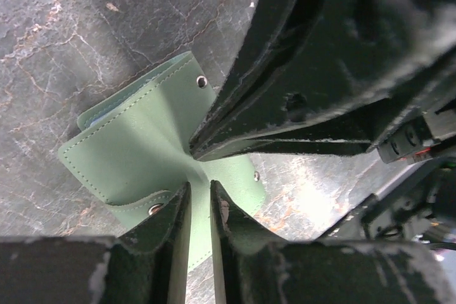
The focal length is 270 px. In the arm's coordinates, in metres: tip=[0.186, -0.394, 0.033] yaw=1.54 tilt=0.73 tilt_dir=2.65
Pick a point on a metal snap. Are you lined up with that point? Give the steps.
Metal snap: at (201, 79)
Going straight down, the gripper lands at: (196, 184)
Offset right in the picture ≈ 0.005 m
Offset up in the picture ≈ 0.057 m
Picture right, in the arm's axes = (cos(yaw), sin(yaw)) = (cos(1.54), sin(1.54)) = (0.031, 1.000)
Picture up, in the arm's axes = (-sin(yaw), cos(yaw)) = (-1.000, 0.031)
Move = offset right × picture right + offset up × picture up = 0.005 × (0.031, 1.000) + 0.057 × (-1.000, 0.031) = (-0.057, 0.007) m
Goal = tip + move = (0.186, -0.394) + (-0.057, 0.007) = (0.129, -0.387) m
Length of the move = √((-0.057)² + 0.007²) = 0.057 m
Lined up (within 0.02 m)? 0.057 ≥ 0.02, so no
